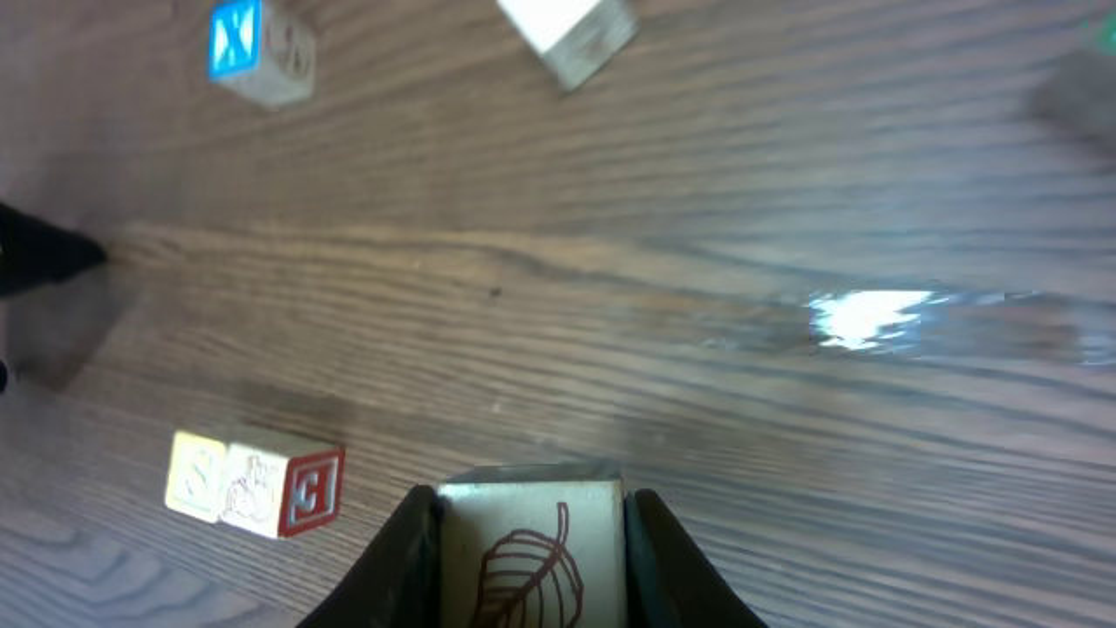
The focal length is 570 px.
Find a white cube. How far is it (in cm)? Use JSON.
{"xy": [262, 42], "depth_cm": 23.0}
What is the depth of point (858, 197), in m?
0.166
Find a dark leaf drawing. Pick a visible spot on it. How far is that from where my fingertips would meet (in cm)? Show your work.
Where the fingertips would meet: at (551, 519), depth: about 9.5 cm
Dark leaf drawing: at (529, 585), depth: about 8.4 cm
Forward = object depth - fingertip depth = 8.4 - 9.5 = -1.1 cm
Right of the fingertips: about -0.3 cm
Down from the fingertips: about 0.6 cm
Straight-line distance = sqrt(forward^2 + right^2 + down^2) = sqrt((-1.1)^2 + (-0.3)^2 + 0.6^2) = 1.3 cm
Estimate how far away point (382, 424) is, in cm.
22.4
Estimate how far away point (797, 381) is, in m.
0.168
